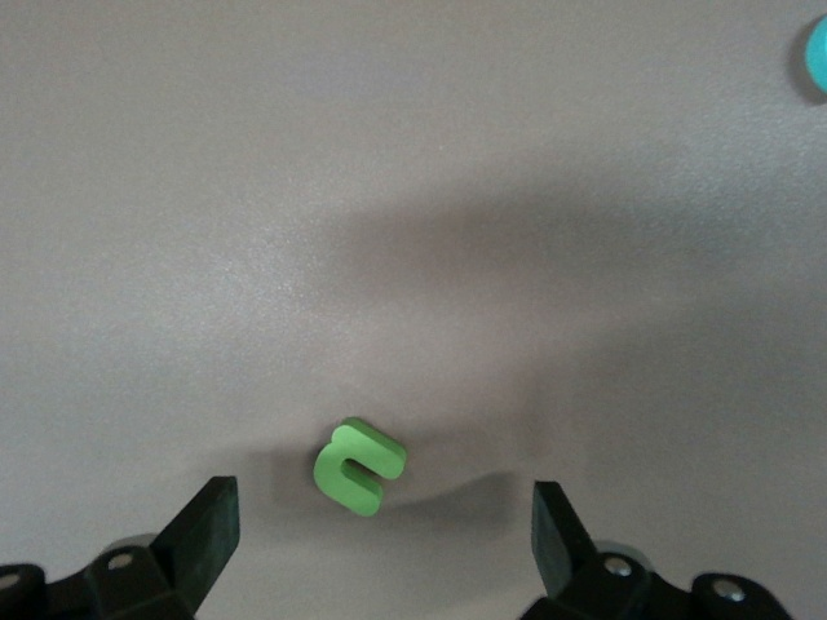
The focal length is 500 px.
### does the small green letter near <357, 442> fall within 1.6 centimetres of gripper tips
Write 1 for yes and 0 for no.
0

